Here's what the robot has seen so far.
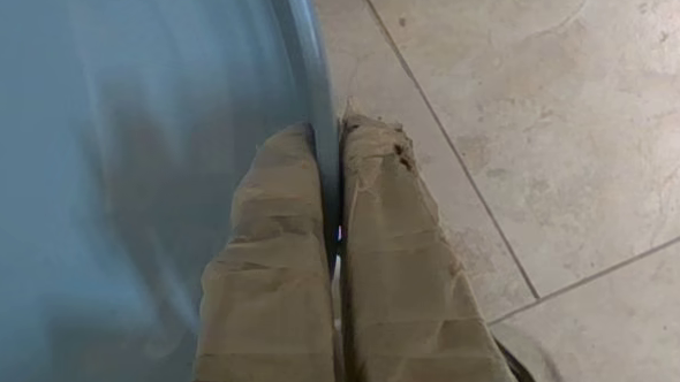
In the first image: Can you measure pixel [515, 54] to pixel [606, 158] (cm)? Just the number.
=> 11.0
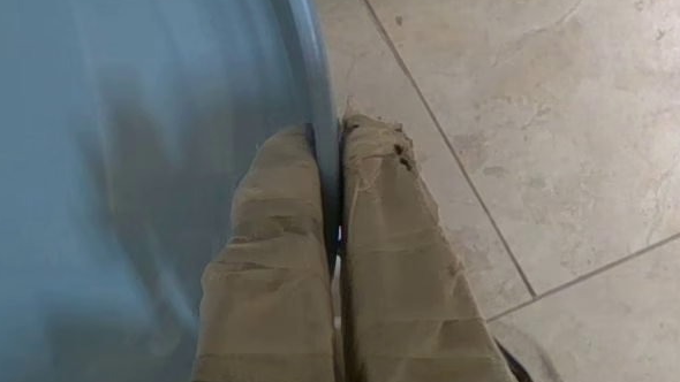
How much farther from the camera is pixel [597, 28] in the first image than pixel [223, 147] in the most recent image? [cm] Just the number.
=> 44.5
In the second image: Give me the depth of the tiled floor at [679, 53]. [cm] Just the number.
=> 58.8
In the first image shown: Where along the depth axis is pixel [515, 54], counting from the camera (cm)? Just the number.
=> 62.2
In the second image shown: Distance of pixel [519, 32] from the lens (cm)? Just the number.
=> 61.8
